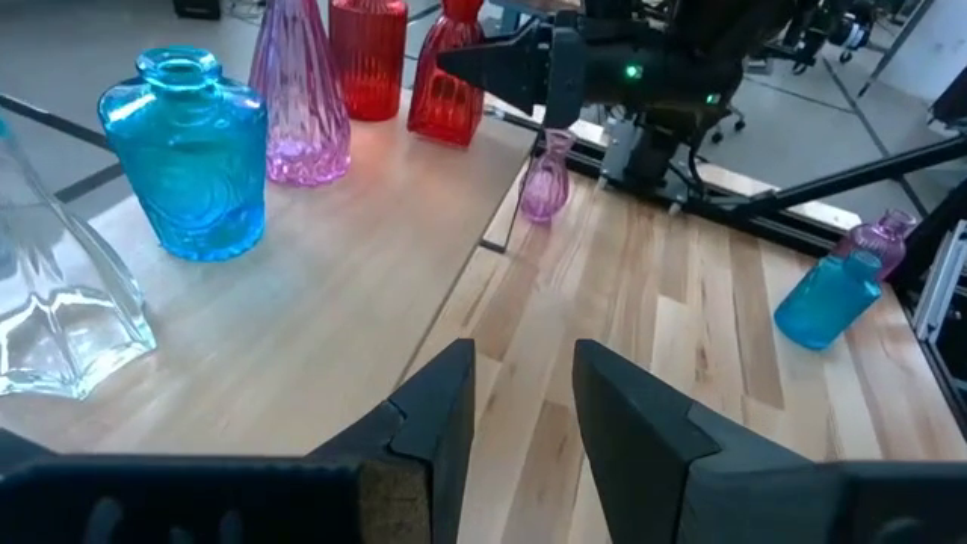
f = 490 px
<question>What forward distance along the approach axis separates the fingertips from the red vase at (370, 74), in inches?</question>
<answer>12.4 in</answer>
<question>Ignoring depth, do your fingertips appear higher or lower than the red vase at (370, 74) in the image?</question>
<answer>Lower</answer>
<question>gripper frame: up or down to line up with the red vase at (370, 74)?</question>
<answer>Up</answer>
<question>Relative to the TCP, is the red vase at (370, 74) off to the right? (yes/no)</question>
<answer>No</answer>
